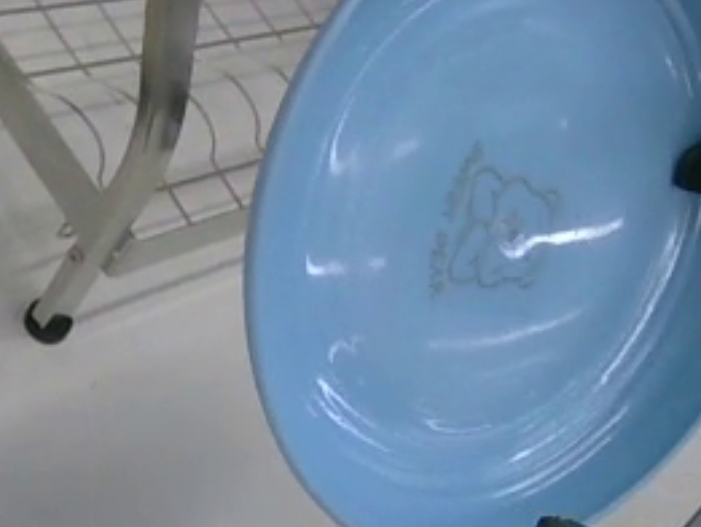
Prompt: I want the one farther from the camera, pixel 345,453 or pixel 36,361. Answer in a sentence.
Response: Measured from the camera, the farther of pixel 345,453 and pixel 36,361 is pixel 36,361.

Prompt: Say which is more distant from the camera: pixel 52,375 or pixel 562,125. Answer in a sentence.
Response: When pixel 52,375 and pixel 562,125 are compared by camera distance, the farther is pixel 52,375.

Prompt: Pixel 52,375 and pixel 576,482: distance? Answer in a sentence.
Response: Taking depth into account, pixel 52,375 and pixel 576,482 are 27.1cm apart.

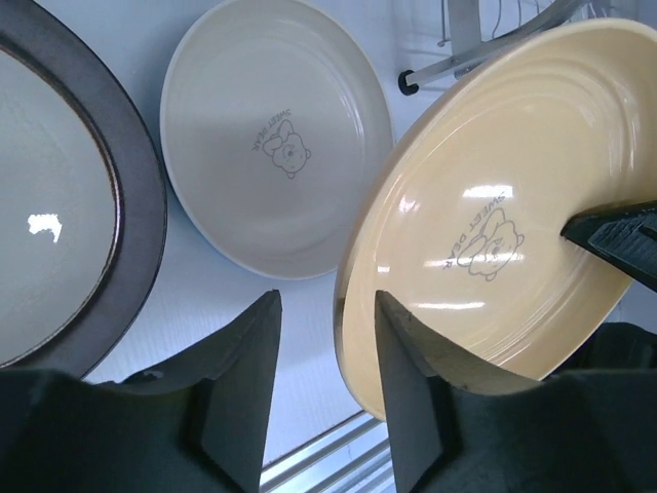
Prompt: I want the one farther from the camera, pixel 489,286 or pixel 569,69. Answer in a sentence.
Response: Measured from the camera, the farther of pixel 489,286 and pixel 569,69 is pixel 489,286.

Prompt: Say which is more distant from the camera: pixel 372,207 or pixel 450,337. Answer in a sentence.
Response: When pixel 372,207 and pixel 450,337 are compared by camera distance, the farther is pixel 450,337.

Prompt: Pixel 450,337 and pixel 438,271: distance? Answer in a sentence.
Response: Taking depth into account, pixel 450,337 and pixel 438,271 are 4.2cm apart.

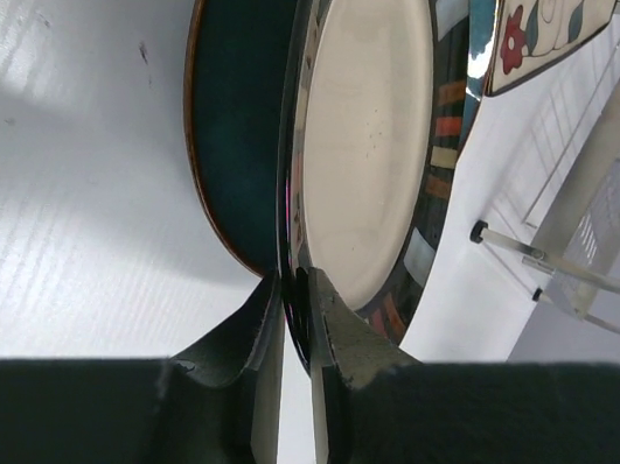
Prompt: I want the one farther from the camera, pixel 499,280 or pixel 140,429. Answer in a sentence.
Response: Measured from the camera, the farther of pixel 499,280 and pixel 140,429 is pixel 499,280.

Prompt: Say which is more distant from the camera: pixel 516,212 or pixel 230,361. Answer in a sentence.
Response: When pixel 516,212 and pixel 230,361 are compared by camera distance, the farther is pixel 516,212.

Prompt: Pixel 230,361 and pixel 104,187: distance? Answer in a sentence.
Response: Taking depth into account, pixel 230,361 and pixel 104,187 are 12.3cm apart.

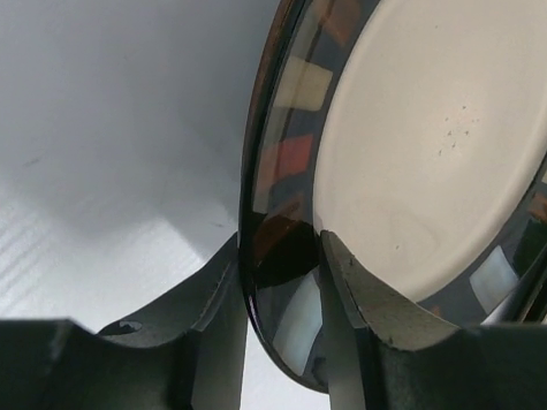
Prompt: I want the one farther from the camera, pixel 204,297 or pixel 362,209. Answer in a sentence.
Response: Measured from the camera, the farther of pixel 204,297 and pixel 362,209 is pixel 362,209.

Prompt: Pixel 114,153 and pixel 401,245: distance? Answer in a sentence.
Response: Taking depth into account, pixel 114,153 and pixel 401,245 are 12.2cm apart.

